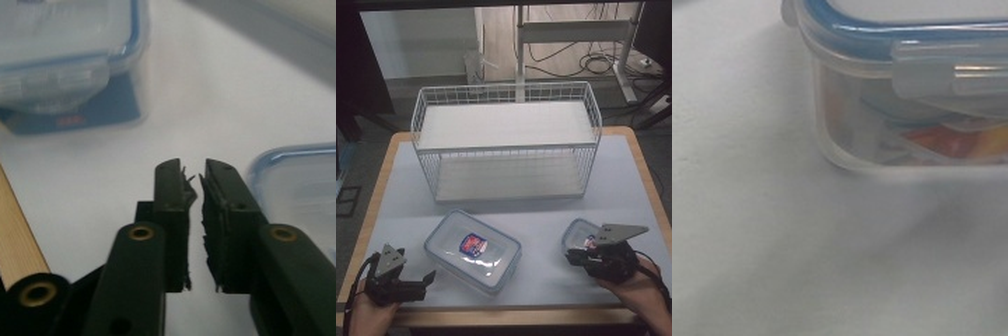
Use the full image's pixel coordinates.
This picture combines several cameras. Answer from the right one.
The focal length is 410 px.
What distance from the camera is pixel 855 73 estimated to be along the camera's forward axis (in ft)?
0.336

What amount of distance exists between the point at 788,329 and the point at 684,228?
0.049 metres

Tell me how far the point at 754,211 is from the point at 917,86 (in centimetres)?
7.1

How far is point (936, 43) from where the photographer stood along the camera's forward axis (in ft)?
0.314

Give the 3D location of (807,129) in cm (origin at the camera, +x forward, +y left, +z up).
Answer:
(15.8, 1.3, 1.5)

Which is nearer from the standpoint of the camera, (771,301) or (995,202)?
(771,301)

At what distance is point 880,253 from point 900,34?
0.070m

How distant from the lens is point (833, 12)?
0.101m

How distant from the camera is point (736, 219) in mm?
137

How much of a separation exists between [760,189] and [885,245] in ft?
0.156

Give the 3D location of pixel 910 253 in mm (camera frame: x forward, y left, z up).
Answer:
(134, -23, -28)

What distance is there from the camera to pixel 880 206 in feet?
0.467

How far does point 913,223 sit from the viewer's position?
140 mm

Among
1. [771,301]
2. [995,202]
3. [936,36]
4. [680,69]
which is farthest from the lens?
[680,69]

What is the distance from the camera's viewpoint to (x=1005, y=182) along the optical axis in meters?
0.150

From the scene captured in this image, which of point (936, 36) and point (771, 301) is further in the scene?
point (771, 301)

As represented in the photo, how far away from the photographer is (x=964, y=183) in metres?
0.148

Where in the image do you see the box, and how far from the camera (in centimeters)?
(992, 67), 9.7 centimeters
